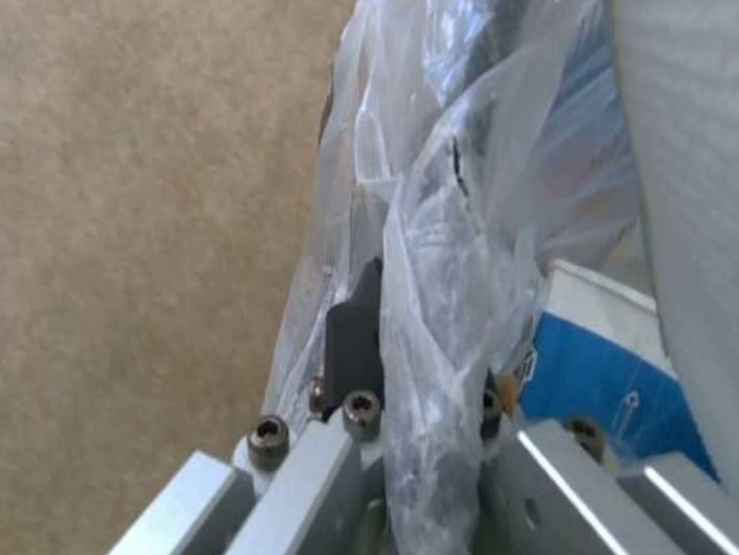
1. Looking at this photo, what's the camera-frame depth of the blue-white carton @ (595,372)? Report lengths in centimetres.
about 22.4 centimetres
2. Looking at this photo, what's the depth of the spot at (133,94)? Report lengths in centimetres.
about 53.4 centimetres
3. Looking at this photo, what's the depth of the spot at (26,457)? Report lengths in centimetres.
about 35.1 centimetres
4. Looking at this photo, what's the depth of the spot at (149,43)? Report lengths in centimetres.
about 57.5 centimetres
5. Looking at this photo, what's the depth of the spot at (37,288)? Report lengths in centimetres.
about 41.0 centimetres
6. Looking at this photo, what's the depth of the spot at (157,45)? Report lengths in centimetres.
about 57.7 centimetres
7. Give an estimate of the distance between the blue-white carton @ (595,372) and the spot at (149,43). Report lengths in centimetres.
about 57.4 centimetres
